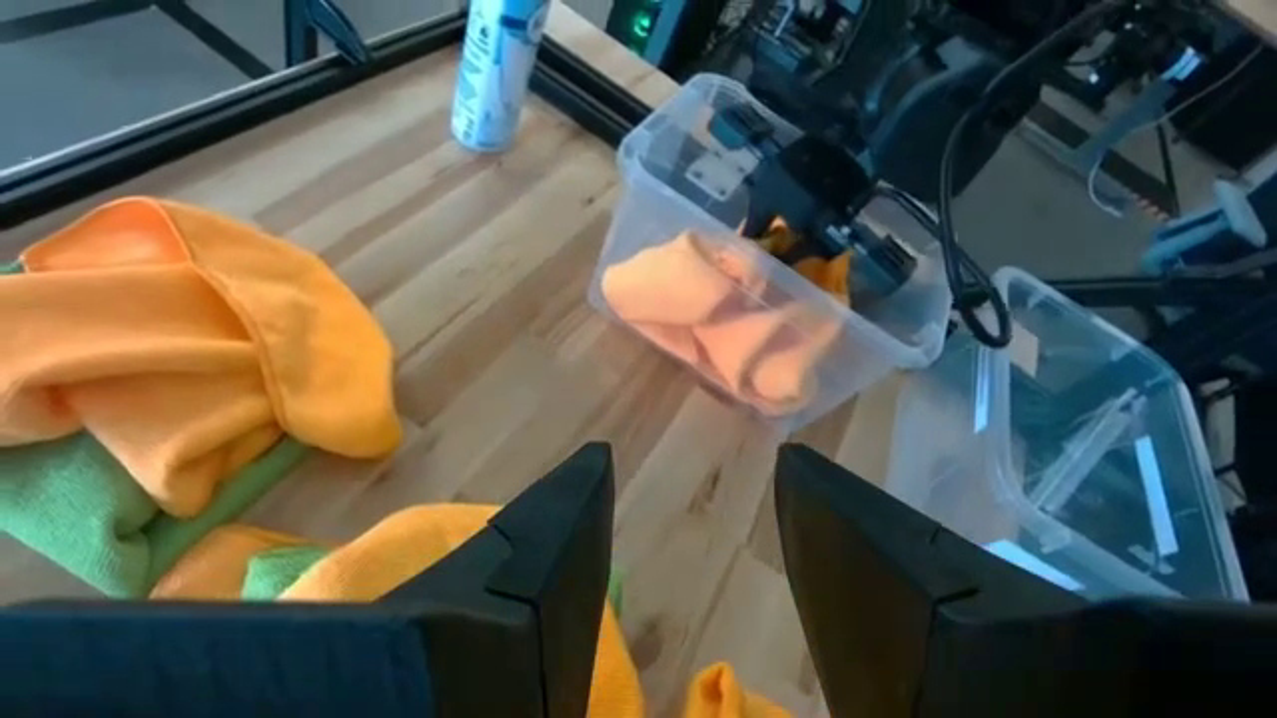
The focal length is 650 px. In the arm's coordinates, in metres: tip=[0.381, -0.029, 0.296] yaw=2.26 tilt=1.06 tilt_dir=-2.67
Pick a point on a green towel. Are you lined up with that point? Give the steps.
Green towel: pixel (82, 515)
Going straight down, the gripper lands: below the image
Gap right in the image ≈ -0.189 m
Gap up in the image ≈ 0.077 m
Image right, in the arm's axes = (cos(yaw), sin(yaw)) = (cos(2.26), sin(2.26)) = (-0.636, 0.772)
Image up, in the arm's axes = (-sin(yaw), cos(yaw)) = (-0.772, -0.636)
Move = gap right × image right + gap up × image up = -0.189 × (-0.636, 0.772) + 0.077 × (-0.772, -0.636) = (0.061, -0.195) m
New position = tip + move = (0.381, -0.029) + (0.061, -0.195) = (0.442, -0.224) m
Length of the move = √(0.061² + (-0.195)²) = 0.204 m
Lined up (within 0.02 m)? 0.204 ≥ 0.02, so no
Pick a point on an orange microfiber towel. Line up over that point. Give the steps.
Orange microfiber towel: pixel (192, 346)
Going straight down, the gripper lands: below the image
Gap right in the image ≈ -0.174 m
Gap up in the image ≈ 0.164 m
Image right, in the arm's axes = (cos(yaw), sin(yaw)) = (cos(2.26), sin(2.26)) = (-0.636, 0.772)
Image up, in the arm's axes = (-sin(yaw), cos(yaw)) = (-0.772, -0.636)
Move = gap right × image right + gap up × image up = -0.174 × (-0.636, 0.772) + 0.164 × (-0.772, -0.636) = (-0.016, -0.239) m
New position = tip + move = (0.381, -0.029) + (-0.016, -0.239) = (0.365, -0.268) m
Length of the move = √((-0.016)² + (-0.239)²) = 0.240 m
Lined up already (within 0.02 m)? 0.240 ≥ 0.02, so no
